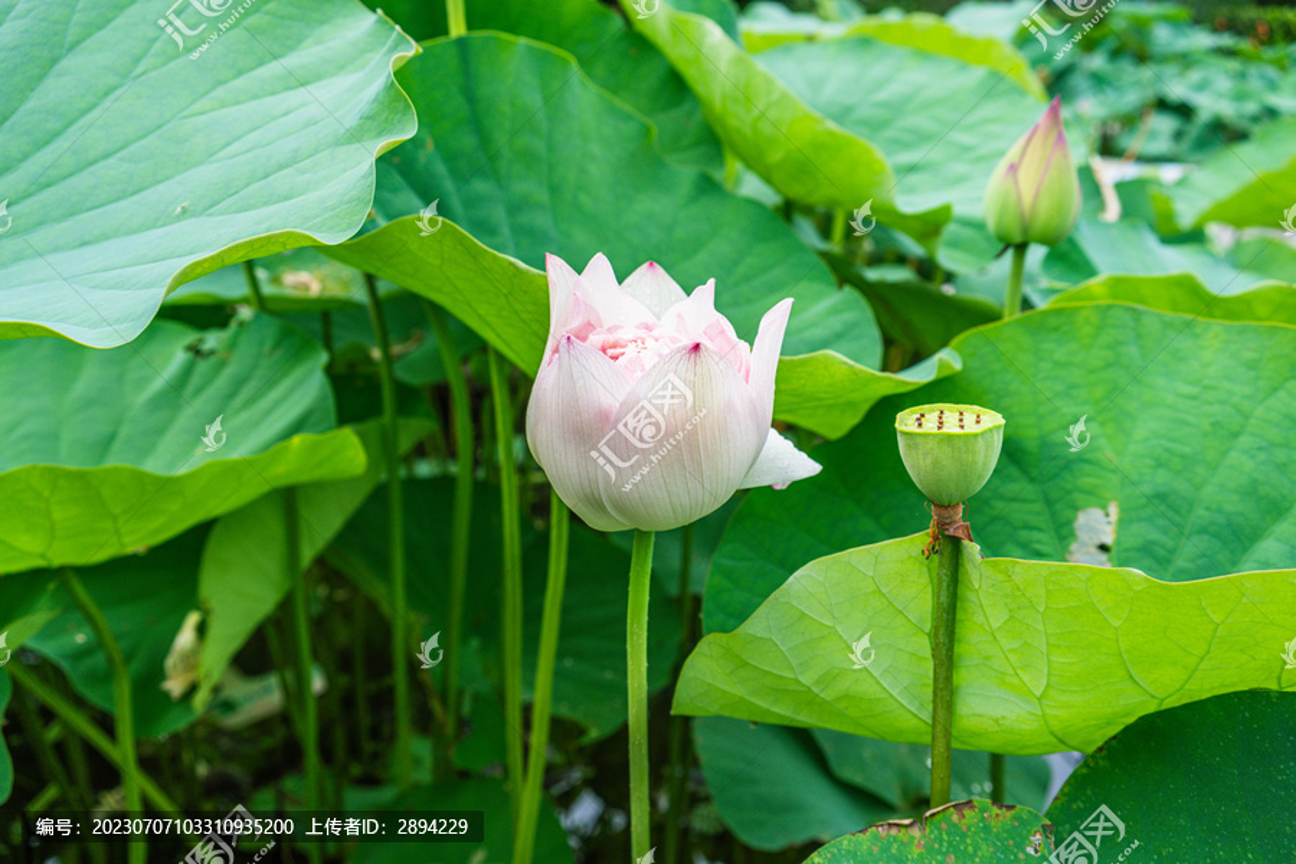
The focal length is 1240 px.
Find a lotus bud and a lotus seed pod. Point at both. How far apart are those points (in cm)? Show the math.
Lotus bud: at (654, 399), depth ≈ 55.8 cm
Lotus seed pod: at (949, 448), depth ≈ 57.5 cm
Difference across the image ≈ 13.8 cm
Depth difference = 57.5 - 55.8 = 1.7 cm
Total distance = √(difference across the image² + depth difference²) = √(13.8² + 1.7²) = 13.9 cm
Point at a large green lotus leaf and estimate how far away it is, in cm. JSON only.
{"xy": [570, 208], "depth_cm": 87.6}
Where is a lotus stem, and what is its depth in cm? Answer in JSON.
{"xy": [395, 542], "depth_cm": 95.6}
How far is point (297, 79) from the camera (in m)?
0.794
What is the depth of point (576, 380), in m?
0.567
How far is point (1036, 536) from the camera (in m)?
0.768
